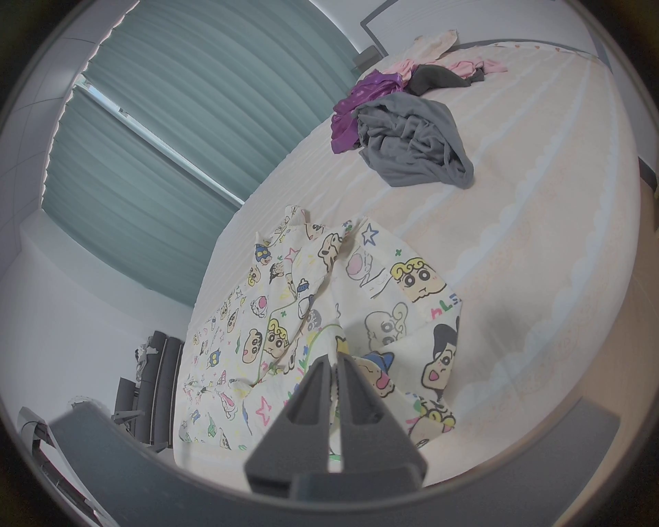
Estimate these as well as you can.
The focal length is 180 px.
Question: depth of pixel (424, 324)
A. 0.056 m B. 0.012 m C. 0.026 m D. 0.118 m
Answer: D

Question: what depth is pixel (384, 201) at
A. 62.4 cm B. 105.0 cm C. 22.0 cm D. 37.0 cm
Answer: C

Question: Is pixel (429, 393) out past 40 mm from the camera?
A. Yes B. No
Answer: A

